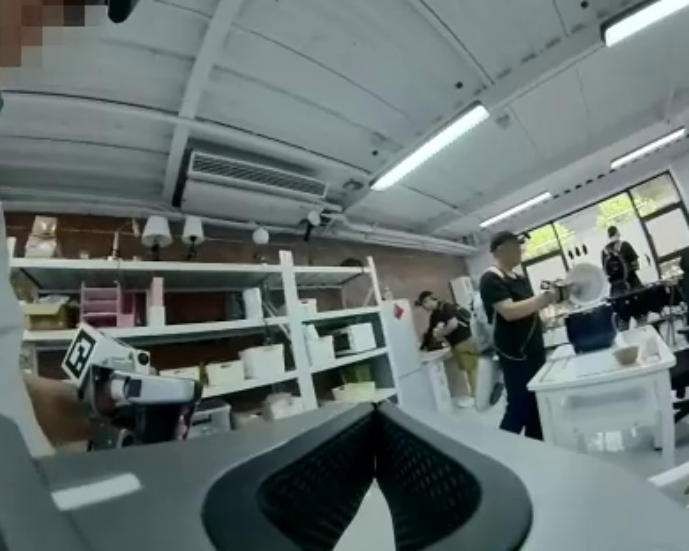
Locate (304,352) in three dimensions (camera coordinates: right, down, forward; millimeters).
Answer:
(-326, 616, 2100)

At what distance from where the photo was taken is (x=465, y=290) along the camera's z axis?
4.660 m

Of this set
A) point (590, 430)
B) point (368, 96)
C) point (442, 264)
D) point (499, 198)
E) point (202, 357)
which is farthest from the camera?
point (442, 264)

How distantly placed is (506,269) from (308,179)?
1890mm

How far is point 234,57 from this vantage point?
4.461 feet

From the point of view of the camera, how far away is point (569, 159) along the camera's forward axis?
2.634 m

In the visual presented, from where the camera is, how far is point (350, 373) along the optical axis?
8.873 ft

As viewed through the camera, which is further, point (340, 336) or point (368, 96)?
point (340, 336)

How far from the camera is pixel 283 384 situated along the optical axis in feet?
7.923

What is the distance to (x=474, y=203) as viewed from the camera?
380.3 centimetres

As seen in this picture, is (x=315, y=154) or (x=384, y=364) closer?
(x=315, y=154)

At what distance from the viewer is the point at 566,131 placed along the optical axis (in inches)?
90.22

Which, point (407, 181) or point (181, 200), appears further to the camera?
point (407, 181)

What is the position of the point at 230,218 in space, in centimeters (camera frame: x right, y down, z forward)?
(-122.1, -60.4, 273.6)

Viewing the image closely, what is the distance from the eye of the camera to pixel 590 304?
1.153 meters

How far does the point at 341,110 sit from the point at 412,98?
592 mm

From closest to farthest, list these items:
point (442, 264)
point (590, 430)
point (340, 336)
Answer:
point (590, 430)
point (340, 336)
point (442, 264)

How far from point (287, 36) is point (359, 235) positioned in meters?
2.460

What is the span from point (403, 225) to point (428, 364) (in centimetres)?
242.0

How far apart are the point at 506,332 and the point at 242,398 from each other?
2144 mm

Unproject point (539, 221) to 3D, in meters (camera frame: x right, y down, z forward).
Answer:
(3.770, -1.061, 4.284)

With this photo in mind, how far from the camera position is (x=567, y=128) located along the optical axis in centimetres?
222.8

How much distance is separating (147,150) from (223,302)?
1.461 metres
